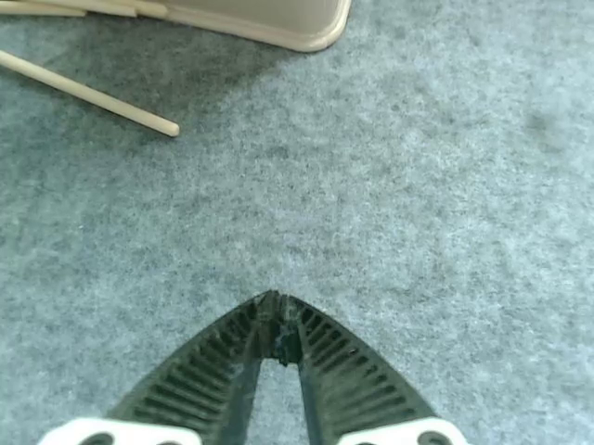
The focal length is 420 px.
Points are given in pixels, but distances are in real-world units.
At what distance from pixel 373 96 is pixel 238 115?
5.8 centimetres

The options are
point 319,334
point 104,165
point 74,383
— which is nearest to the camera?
point 319,334

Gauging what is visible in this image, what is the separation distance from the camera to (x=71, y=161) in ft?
0.543

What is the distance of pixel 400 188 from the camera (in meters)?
0.168

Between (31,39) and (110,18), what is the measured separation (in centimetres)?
3.5

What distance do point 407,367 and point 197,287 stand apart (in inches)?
3.16

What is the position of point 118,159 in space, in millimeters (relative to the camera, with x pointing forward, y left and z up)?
(167, 75, 25)

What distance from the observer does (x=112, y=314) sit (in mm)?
148

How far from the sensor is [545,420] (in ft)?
0.469

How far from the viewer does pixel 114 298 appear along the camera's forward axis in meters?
0.150

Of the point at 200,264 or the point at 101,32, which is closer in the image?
the point at 200,264

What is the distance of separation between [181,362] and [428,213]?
109 mm

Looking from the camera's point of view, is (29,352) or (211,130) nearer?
(29,352)

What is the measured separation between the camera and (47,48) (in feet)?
0.596

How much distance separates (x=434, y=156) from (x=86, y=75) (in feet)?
0.494

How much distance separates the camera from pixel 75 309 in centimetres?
14.8

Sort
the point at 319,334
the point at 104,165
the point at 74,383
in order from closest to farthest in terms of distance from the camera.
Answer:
1. the point at 319,334
2. the point at 74,383
3. the point at 104,165

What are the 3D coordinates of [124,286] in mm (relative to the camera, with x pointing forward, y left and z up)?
(152, 66, -23)

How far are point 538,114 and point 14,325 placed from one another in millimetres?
221

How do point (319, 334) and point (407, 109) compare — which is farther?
point (407, 109)

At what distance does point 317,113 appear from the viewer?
177 mm

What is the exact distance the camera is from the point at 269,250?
158 mm

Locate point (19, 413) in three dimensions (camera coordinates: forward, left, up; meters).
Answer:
(0.137, 0.095, -0.063)
